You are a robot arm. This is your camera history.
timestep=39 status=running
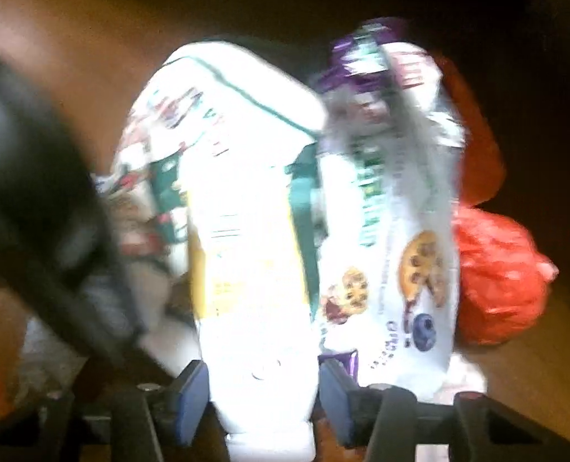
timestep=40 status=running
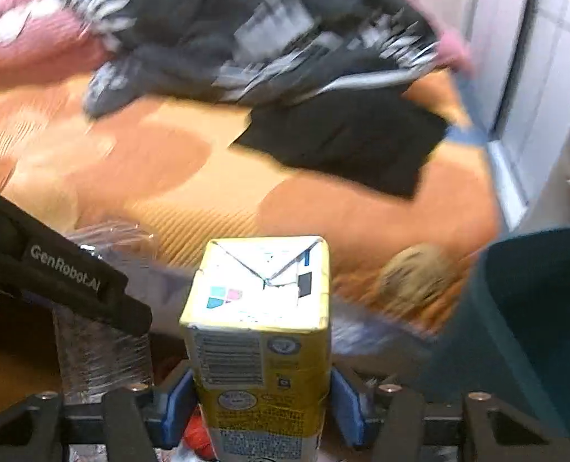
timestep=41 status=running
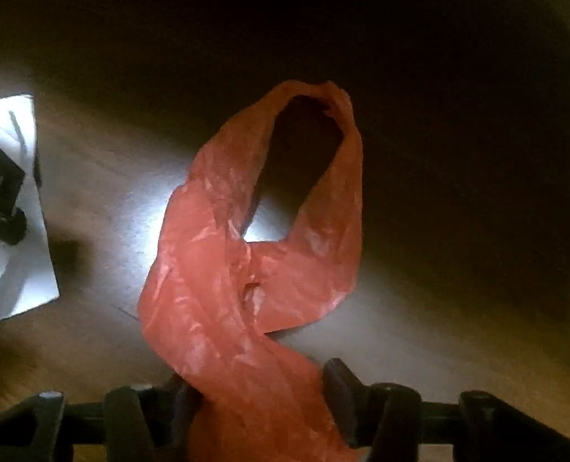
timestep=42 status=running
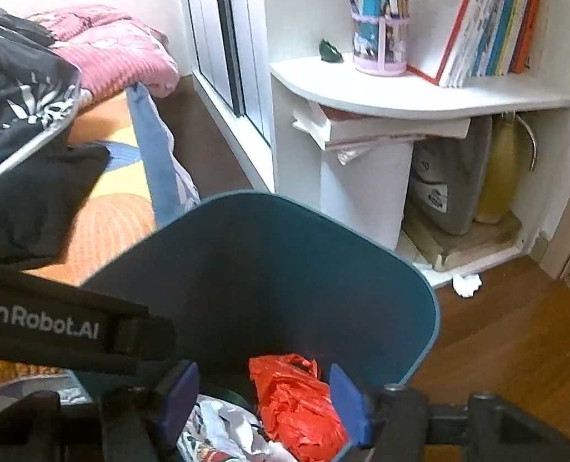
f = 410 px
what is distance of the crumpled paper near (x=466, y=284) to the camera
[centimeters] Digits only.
83.9
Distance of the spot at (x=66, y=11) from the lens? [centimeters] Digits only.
113.9
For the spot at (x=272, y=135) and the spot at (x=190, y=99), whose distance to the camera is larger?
spot at (x=190, y=99)
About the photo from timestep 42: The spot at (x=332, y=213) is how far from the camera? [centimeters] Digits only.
84.4
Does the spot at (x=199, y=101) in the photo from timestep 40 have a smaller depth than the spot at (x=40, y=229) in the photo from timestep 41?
no
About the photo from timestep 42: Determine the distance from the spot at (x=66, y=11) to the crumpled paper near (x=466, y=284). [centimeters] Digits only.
147.0
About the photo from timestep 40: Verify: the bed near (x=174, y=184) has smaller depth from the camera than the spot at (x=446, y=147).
yes
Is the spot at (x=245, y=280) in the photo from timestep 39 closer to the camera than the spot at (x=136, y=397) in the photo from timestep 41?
no
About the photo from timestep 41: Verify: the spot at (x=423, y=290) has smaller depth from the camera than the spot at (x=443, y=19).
yes
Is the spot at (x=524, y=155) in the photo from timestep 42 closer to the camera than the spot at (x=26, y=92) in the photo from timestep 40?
no
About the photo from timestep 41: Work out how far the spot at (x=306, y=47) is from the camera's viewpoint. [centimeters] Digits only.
23.0
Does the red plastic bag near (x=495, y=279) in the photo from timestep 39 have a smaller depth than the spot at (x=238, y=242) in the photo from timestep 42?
yes
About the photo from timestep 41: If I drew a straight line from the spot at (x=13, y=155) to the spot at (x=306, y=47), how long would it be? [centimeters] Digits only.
17.6
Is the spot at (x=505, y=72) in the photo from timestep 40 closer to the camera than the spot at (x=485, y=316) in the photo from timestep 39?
no
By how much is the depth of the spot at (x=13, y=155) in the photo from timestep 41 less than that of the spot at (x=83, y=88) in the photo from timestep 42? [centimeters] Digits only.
46.8
